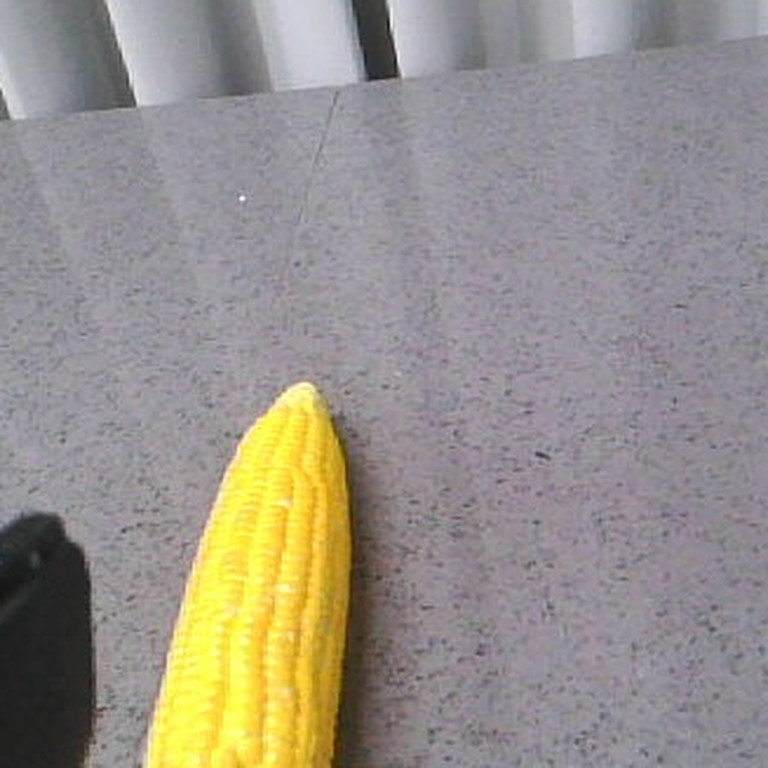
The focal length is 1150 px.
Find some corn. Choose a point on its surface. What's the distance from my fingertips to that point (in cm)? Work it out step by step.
Where the fingertips would meet: at (464, 588), depth ~ 11.7 cm
Corn: at (266, 628), depth ~ 31.7 cm
Ahead = object depth - fingertip depth = 31.7 - 11.7 = 20.0 cm
Right of the fingertips ~ -4.9 cm
Down from the fingertips ~ 6.6 cm
Straight-line distance = sqrt(ahead**2 + right**2 + down**2) = sqrt(20.0**2 + (-4.9)**2 + 6.6**2) = 21.6 cm
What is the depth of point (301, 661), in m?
0.32
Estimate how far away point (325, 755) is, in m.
0.31
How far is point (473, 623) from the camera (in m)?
0.37
